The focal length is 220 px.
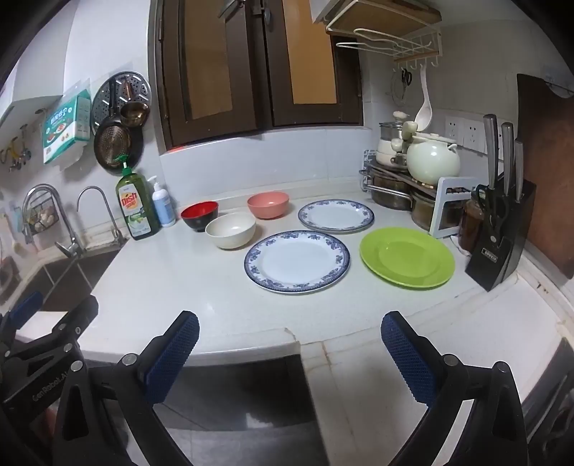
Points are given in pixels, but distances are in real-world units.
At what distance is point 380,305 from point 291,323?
14.9 cm

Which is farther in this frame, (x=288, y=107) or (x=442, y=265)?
(x=288, y=107)

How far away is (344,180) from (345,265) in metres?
0.468

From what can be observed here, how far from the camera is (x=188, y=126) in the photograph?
619 mm

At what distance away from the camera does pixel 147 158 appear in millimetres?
605

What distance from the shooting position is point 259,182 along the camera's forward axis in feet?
2.418

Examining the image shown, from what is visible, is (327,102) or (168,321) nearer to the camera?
(168,321)

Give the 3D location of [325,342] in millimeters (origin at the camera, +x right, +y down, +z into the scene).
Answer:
(50, 137, 291)

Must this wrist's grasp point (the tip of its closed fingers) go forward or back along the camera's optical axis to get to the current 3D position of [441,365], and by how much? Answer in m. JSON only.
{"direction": "back", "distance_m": 0.070}

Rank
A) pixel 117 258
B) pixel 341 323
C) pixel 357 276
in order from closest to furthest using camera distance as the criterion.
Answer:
pixel 341 323
pixel 357 276
pixel 117 258

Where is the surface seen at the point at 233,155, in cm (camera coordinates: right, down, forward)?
(-18.9, -30.1, 67.1)

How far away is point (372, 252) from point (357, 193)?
406 mm

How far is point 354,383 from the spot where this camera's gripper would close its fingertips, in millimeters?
187

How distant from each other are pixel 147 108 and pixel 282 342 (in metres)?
0.764

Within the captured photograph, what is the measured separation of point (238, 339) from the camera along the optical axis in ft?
1.003

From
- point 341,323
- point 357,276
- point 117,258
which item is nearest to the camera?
point 341,323

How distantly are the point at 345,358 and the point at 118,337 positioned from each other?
398 millimetres

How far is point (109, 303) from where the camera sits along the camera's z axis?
1.224ft

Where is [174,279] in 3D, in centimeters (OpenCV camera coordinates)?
(-25.7, 7.3, 44.0)

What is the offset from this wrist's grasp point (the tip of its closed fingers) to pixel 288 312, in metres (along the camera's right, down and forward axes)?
(-0.005, 0.070, 0.217)

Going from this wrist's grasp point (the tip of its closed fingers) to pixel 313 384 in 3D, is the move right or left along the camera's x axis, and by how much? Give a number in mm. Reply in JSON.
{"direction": "right", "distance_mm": 28}

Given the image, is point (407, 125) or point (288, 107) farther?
point (288, 107)

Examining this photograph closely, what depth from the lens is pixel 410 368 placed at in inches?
2.84

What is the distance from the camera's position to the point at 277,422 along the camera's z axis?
1.716ft

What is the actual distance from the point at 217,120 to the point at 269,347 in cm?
66.2

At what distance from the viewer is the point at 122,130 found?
489 mm

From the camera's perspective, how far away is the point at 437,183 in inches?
17.34
